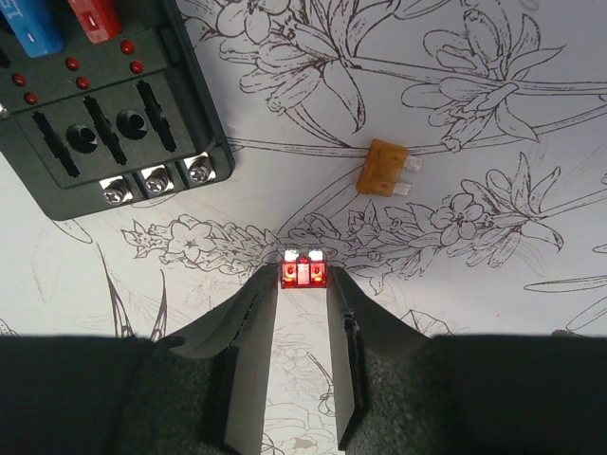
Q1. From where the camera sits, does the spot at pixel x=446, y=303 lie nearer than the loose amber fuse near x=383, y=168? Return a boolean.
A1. False

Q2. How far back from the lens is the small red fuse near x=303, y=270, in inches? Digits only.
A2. 5.7

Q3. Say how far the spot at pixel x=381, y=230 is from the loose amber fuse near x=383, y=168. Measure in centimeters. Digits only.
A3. 2.7

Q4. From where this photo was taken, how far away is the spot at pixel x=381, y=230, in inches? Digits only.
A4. 5.6

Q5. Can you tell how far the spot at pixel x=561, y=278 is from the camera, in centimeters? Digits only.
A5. 15.6

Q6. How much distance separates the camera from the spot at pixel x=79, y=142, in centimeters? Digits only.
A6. 10.3

